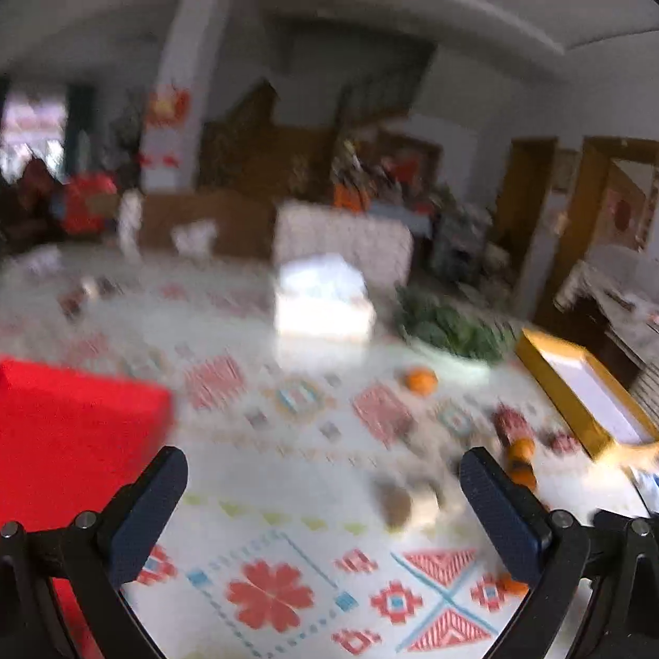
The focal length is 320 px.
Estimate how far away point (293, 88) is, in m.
3.444
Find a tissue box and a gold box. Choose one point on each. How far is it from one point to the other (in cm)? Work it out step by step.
Tissue box: pixel (310, 316), depth ≈ 42.1 cm
Gold box: pixel (546, 378), depth ≈ 44.0 cm
Gap in the image plane ≈ 39.4 cm
Depth gap = 44.0 − 42.1 = 1.9 cm
Straight-line distance = √(gap in the image plane² + depth gap²) = √(39.4² + 1.9²) = 39.4 cm
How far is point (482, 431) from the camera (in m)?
0.332
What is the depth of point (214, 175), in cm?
309.6
